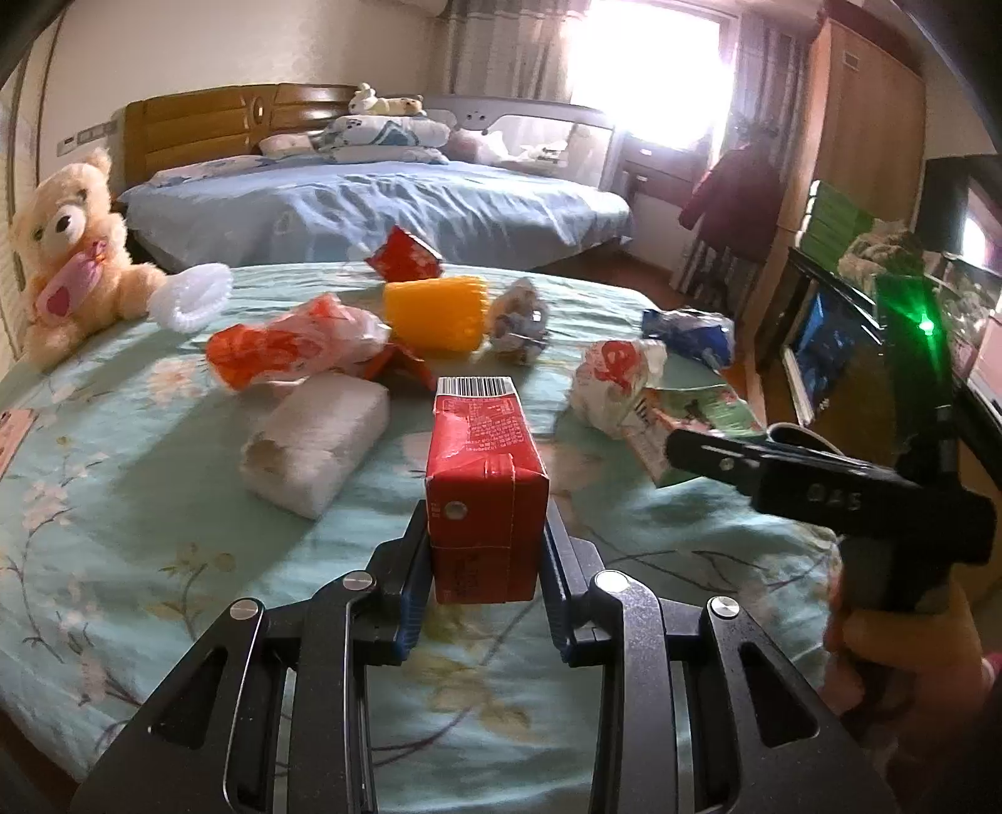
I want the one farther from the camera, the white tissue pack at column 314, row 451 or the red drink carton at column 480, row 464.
the white tissue pack
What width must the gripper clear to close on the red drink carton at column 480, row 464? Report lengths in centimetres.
2.9 cm
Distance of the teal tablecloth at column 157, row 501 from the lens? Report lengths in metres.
0.149 m
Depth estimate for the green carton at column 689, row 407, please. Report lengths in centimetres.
19.4 cm
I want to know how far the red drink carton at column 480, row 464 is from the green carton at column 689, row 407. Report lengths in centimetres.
15.5 cm
